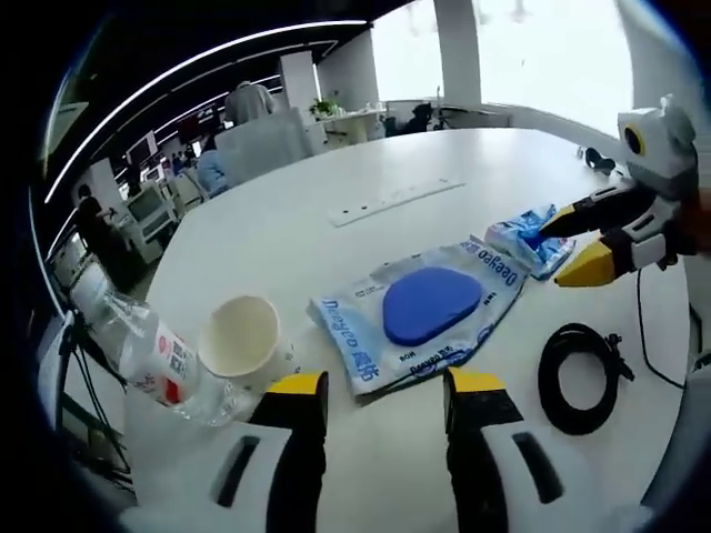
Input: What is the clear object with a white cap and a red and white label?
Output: It is a clear plastic bottle.
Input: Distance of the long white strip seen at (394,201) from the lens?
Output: 16.5 inches
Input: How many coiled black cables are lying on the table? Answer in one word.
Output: One
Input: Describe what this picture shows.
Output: A robot gripper with yellow-tipped fingers reaches over a white table holding a bottle, a cup, blue-and-white packaging and a coiled black cable, while a second gripper works at the right in an office.
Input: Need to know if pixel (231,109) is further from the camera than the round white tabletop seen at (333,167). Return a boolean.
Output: true
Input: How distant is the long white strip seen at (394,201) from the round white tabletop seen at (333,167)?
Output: 13.5 inches
